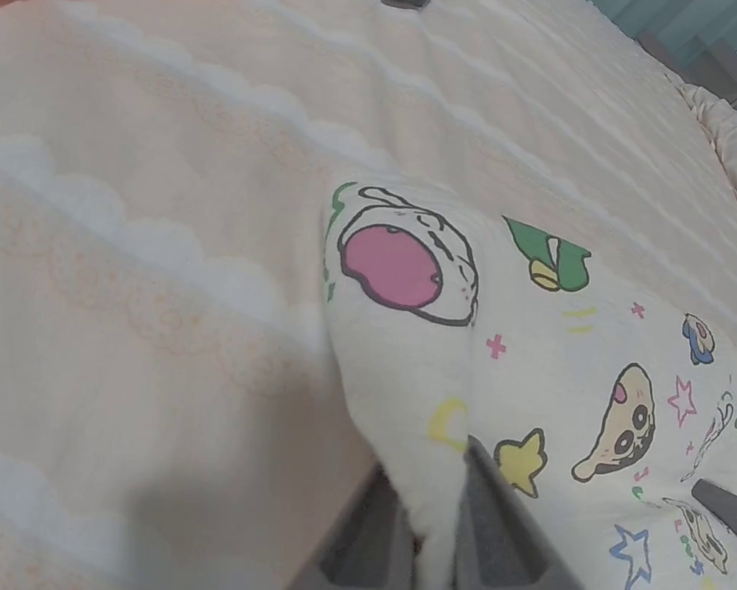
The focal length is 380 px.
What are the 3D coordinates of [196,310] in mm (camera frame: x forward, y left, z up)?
(108, 49, -5)

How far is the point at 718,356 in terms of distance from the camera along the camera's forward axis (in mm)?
155

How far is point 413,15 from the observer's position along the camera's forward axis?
230 millimetres

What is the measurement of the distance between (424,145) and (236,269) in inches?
4.33

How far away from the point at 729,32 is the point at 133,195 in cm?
196.5

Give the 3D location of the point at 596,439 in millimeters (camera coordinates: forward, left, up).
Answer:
(111, -74, -51)

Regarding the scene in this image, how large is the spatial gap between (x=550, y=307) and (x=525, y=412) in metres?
0.035

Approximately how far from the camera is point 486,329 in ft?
0.345

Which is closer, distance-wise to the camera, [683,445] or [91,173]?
[91,173]

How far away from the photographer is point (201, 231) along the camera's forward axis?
116 mm

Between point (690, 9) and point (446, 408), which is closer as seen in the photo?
point (446, 408)

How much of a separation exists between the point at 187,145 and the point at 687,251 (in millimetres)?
396

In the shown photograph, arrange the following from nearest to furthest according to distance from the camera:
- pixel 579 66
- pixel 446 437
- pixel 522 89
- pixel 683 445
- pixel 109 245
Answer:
1. pixel 446 437
2. pixel 109 245
3. pixel 683 445
4. pixel 522 89
5. pixel 579 66

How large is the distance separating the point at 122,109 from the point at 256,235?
0.231 feet

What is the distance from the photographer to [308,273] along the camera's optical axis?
126 millimetres

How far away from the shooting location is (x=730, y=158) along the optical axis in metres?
0.551

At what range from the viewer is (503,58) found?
0.263m

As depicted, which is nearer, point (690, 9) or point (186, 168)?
point (186, 168)

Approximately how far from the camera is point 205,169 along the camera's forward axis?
124 mm

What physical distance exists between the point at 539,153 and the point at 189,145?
0.673 ft

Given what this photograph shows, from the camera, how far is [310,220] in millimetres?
134

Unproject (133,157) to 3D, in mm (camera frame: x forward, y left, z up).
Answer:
(114, 80, 43)

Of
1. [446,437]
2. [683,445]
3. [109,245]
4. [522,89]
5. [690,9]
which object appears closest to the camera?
[446,437]
